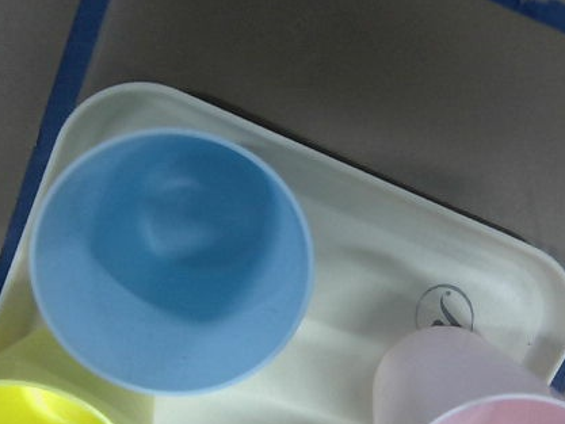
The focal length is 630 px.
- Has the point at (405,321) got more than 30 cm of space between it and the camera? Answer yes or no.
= no
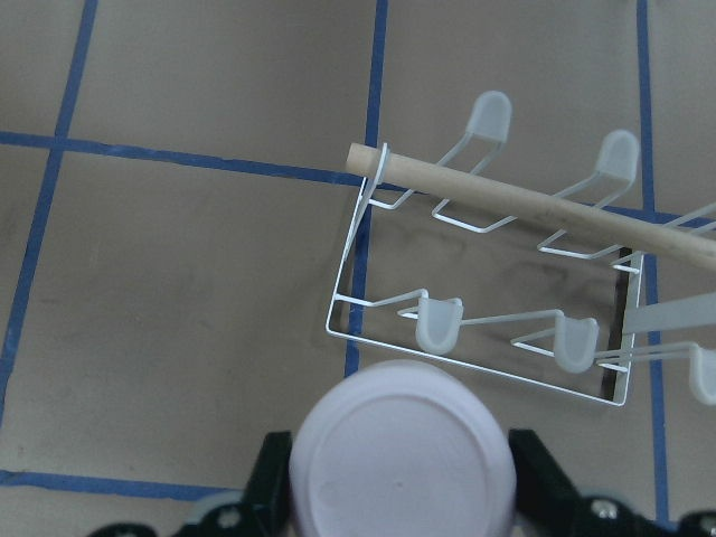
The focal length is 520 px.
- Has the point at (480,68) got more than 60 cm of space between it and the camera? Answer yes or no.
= no
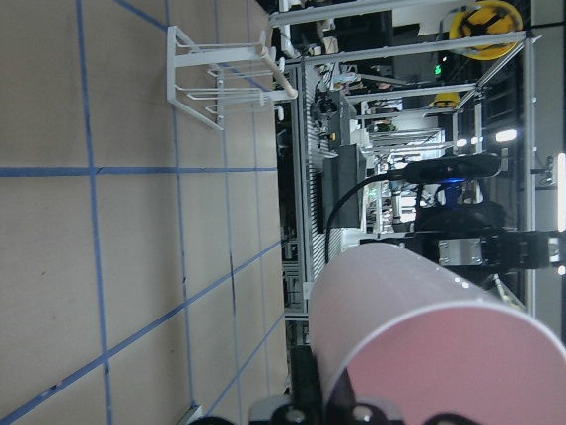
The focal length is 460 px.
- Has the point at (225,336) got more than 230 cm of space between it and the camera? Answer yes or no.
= no
